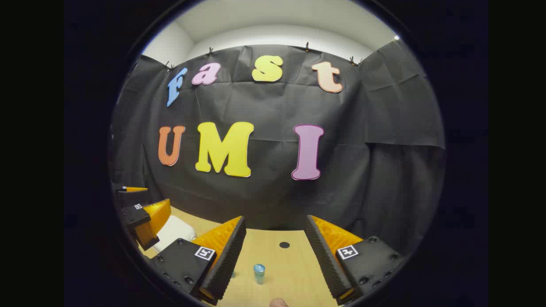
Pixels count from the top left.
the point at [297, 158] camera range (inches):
29.5
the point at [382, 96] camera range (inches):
26.0
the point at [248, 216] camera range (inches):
30.5
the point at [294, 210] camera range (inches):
30.0
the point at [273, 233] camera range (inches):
28.7
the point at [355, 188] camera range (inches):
29.8
